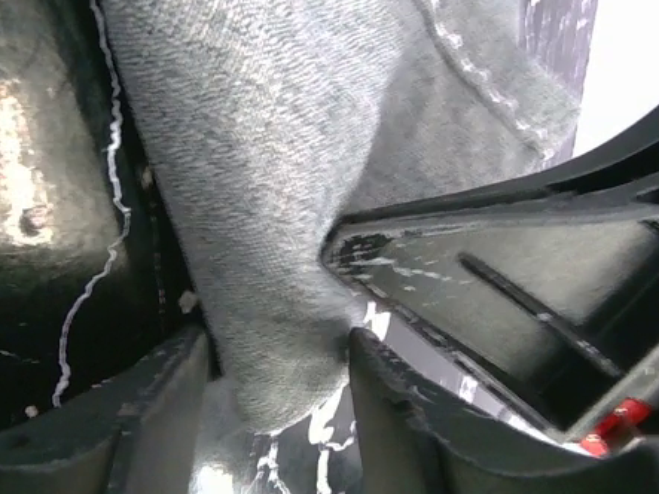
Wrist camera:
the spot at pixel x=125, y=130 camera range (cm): 11.9
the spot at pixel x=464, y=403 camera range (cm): 9.8
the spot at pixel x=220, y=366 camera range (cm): 16.0
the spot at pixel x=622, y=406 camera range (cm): 15.6
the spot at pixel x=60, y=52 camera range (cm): 10.2
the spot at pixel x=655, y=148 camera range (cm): 16.8
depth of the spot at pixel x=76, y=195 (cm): 11.1
